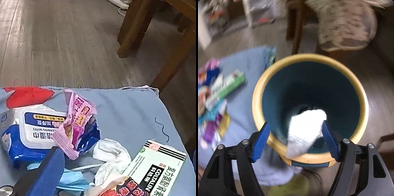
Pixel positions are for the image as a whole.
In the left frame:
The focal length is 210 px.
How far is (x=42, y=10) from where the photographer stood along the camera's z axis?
44.55 inches

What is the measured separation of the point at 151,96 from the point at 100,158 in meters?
0.199

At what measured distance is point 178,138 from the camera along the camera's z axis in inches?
14.43

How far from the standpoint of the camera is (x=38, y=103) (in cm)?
34.7

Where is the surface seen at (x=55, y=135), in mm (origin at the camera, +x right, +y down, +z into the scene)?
(-50, 43, 233)

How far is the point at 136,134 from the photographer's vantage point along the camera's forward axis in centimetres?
35.4

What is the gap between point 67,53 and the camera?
2.894 ft

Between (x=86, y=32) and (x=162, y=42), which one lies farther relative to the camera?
(x=162, y=42)

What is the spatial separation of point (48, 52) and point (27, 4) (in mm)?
549

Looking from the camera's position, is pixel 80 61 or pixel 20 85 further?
pixel 80 61

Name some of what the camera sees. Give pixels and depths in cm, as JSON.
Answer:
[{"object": "crumpled white tissue", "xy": [112, 157], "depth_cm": 30.5}, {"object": "green-white box", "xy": [158, 173], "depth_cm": 26.7}, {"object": "pink wrapper", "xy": [78, 126], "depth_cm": 29.9}, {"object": "wet wipes pack", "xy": [31, 133], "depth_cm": 26.0}]

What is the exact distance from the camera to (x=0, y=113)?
1.018 ft

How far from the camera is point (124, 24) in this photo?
99.9cm

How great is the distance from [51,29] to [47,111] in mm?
810

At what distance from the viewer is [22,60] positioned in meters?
0.786

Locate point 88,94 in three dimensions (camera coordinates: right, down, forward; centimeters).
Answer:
(-1.9, -0.6, 39.3)

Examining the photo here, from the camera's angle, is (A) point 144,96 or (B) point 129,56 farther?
(B) point 129,56

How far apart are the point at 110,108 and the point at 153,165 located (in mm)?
140
